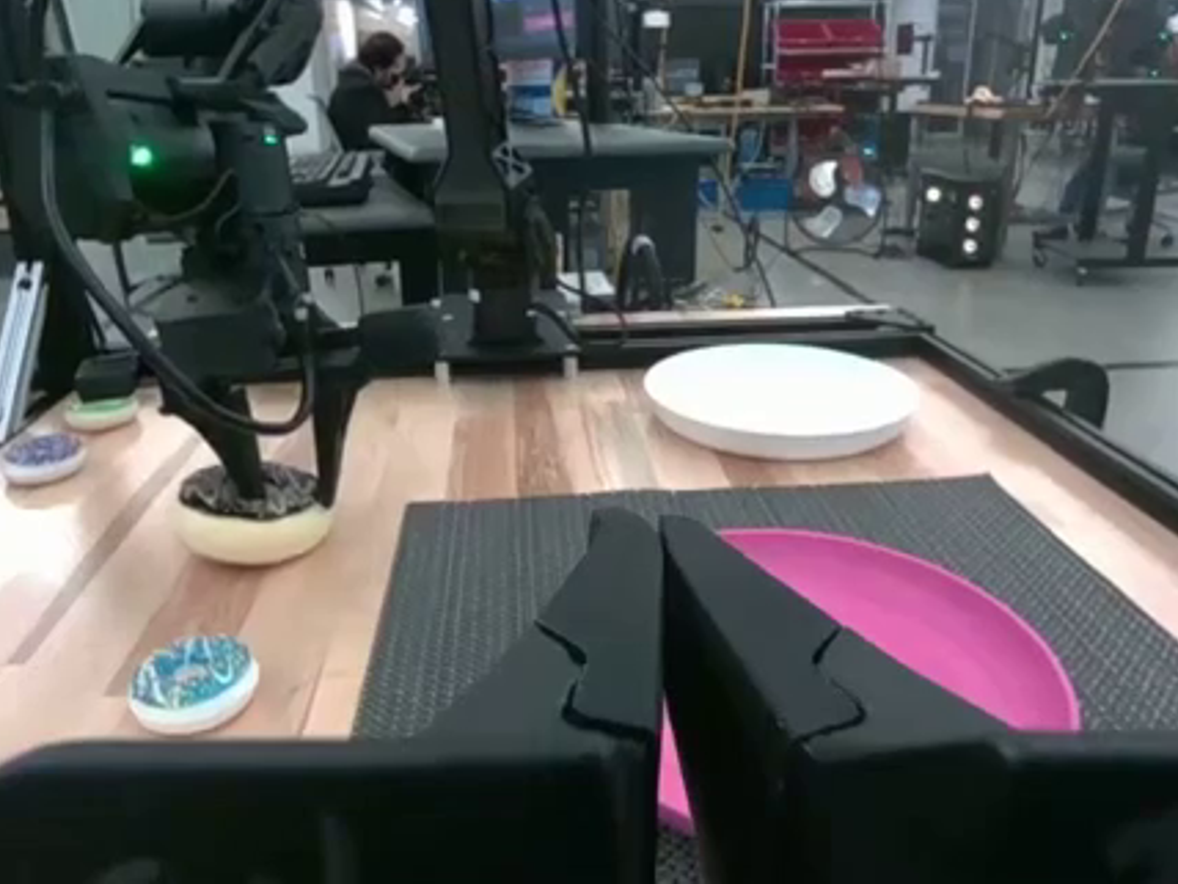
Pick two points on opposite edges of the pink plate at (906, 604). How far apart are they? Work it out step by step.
Physical size ≈ 15.0 cm
Edges: (779, 528), (1076, 707)
Size in pixels = sqrt((1076 - 779)^2 + (707 - 528)^2) = 347 px
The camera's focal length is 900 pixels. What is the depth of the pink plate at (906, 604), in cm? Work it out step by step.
Depth = focal length * physical size / size in pixels = 900 * 15.0 / 347 = 38.9 cm
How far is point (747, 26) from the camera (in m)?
3.498
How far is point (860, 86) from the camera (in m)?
3.652
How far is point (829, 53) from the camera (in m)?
3.596
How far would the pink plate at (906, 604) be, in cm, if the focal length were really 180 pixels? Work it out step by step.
Depth = focal length * physical size / size in pixels = 180 * 15.0 / 347 = 7.8 cm
